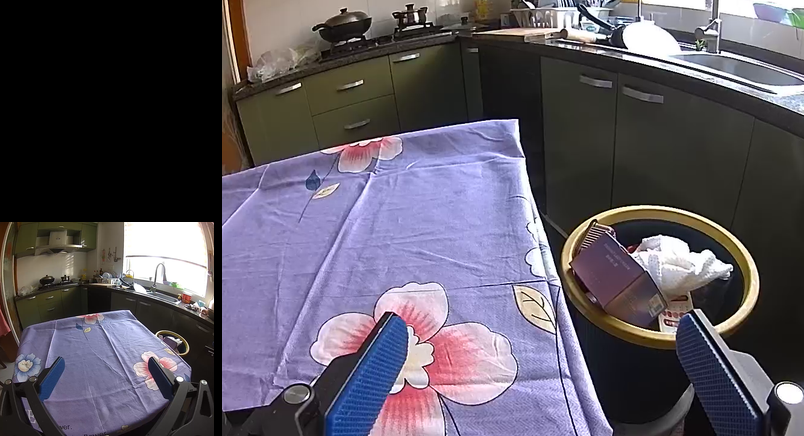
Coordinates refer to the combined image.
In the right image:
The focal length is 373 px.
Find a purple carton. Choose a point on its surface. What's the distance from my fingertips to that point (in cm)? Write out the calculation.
Where the fingertips would meet: pixel (540, 323), depth ≈ 12.9 cm
Purple carton: pixel (620, 275), depth ≈ 34.6 cm
Forward = object depth - fingertip depth = 34.6 - 12.9 = 21.7 cm
Right of the fingertips ≈ 7.8 cm
Down from the fingertips ≈ 1.6 cm
Straight-line distance = √(forward² + right² + down²) = √(21.7² + 7.8² + 1.6²) = 23.1 cm
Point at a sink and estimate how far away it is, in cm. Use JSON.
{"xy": [740, 67], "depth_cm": 91.3}
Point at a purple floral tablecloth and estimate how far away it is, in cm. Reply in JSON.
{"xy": [349, 257], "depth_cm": 35.6}
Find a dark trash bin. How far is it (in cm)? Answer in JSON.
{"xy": [625, 365], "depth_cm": 38.6}
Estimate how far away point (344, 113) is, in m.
1.691
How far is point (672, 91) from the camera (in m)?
0.732
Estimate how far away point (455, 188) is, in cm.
47.2
